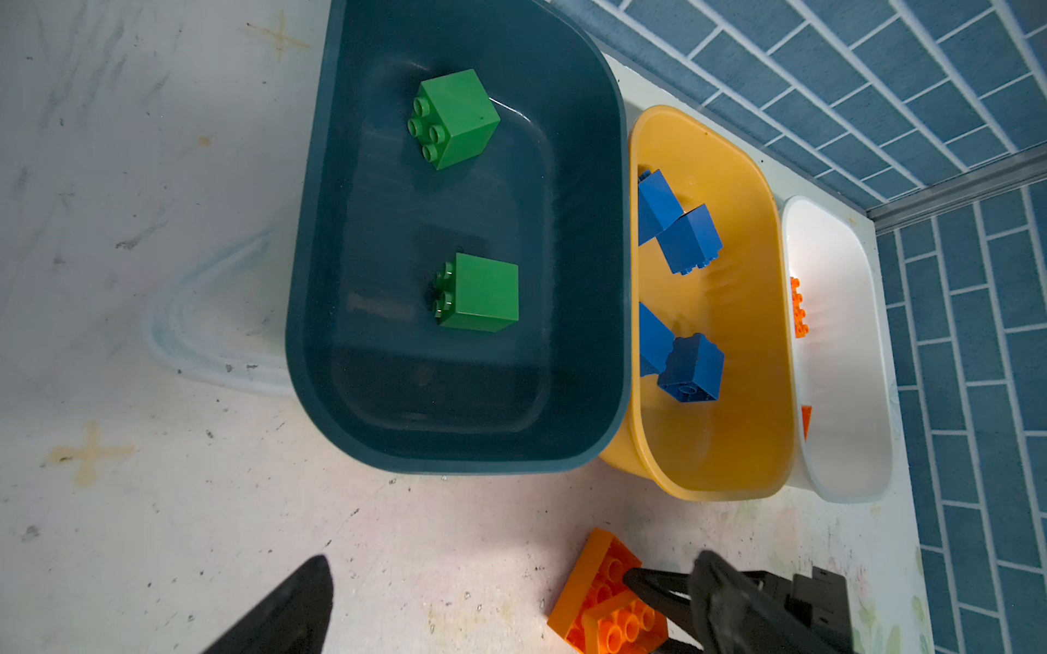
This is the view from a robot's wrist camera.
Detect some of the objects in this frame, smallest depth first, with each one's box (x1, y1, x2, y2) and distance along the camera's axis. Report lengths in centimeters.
green toy block: [434, 253, 519, 332]; 20.2 cm
dark teal plastic bin: [286, 0, 631, 474]; 20.2 cm
green toy block: [408, 69, 500, 170]; 21.0 cm
blue toy block: [639, 302, 675, 377]; 26.2 cm
blue toy block: [658, 334, 725, 403]; 27.3 cm
blue toy block: [637, 171, 684, 245]; 28.0 cm
yellow plastic bin: [601, 106, 798, 501]; 29.0 cm
blue toy block: [657, 204, 723, 275]; 29.9 cm
white plastic bin: [782, 196, 892, 503]; 34.5 cm

